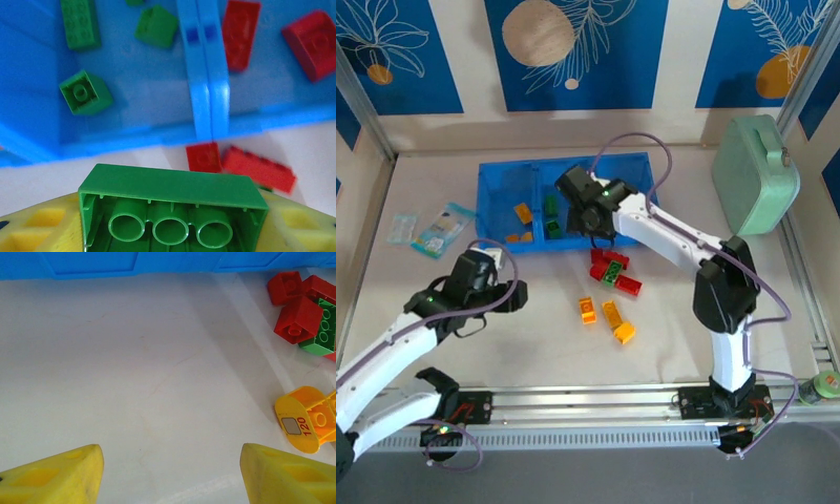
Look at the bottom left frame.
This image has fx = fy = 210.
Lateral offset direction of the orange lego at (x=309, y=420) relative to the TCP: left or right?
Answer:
Right.
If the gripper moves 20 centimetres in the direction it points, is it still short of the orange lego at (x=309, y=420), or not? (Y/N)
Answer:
N.
